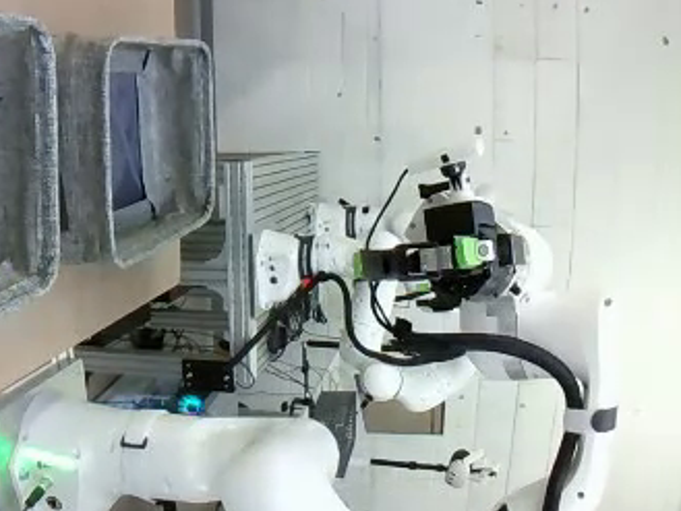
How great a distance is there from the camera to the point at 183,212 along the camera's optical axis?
3.074 ft

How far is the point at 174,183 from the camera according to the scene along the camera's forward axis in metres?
0.935

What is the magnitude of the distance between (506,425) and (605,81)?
173.3 centimetres

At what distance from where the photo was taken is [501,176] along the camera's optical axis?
11.679 feet

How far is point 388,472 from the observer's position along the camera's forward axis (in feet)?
12.249

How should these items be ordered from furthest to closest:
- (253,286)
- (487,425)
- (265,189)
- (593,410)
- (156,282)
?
1. (487,425)
2. (265,189)
3. (253,286)
4. (156,282)
5. (593,410)

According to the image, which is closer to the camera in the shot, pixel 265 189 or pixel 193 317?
pixel 265 189

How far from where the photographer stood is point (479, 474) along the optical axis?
134.35 inches

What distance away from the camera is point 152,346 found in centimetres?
246.1

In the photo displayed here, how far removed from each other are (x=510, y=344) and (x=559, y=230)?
291.0 centimetres

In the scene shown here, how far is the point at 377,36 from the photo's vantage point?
3578mm

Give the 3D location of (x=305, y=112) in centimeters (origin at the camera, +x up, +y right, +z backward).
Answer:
(70.8, -16.2, -368.4)

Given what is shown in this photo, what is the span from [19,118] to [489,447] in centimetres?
341.7

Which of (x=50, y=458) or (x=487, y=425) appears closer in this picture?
(x=50, y=458)

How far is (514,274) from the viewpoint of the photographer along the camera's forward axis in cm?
75.9

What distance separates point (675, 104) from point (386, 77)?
1.415m

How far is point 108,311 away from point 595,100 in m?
3.102

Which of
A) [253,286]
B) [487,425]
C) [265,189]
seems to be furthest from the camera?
[487,425]

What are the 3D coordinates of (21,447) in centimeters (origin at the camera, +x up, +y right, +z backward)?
(-23.7, -39.4, -85.3)

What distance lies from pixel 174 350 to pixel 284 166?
67.5 cm

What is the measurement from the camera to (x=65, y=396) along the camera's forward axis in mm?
947

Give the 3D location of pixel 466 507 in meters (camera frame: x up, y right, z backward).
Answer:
(-1.275, 0.675, -3.684)

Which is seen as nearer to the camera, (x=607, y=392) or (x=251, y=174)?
(x=607, y=392)
